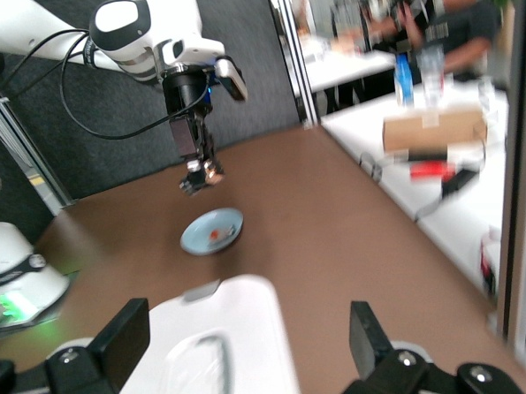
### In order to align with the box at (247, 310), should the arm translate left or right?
left

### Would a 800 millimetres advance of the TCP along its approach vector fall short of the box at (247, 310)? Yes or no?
no

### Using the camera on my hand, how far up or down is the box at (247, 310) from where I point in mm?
down: 168 millimetres

